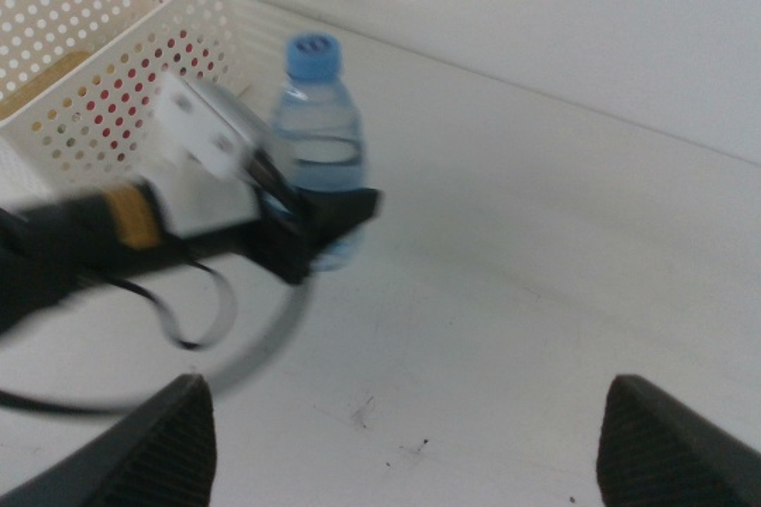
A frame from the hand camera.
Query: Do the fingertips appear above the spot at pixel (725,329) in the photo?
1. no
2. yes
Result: 1
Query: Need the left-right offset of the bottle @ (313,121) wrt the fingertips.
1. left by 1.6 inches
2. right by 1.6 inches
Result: 1
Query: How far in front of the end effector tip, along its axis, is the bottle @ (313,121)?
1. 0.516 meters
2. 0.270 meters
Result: 2
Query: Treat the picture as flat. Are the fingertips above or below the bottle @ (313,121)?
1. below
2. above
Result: 1
